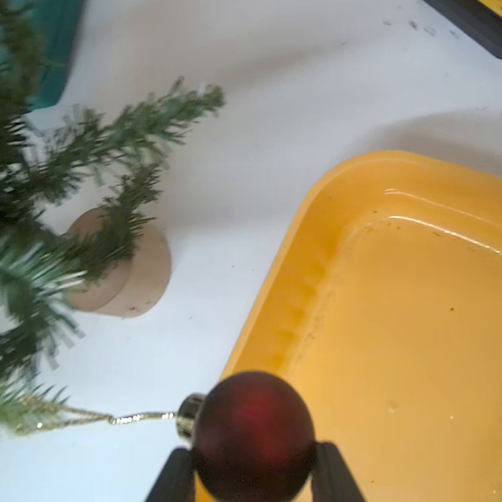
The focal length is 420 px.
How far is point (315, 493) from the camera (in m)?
0.089
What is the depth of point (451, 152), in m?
0.277
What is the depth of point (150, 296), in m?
0.335
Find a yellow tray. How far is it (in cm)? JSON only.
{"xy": [457, 322], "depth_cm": 25.1}
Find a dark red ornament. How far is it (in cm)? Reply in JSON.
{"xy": [253, 431], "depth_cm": 9.1}
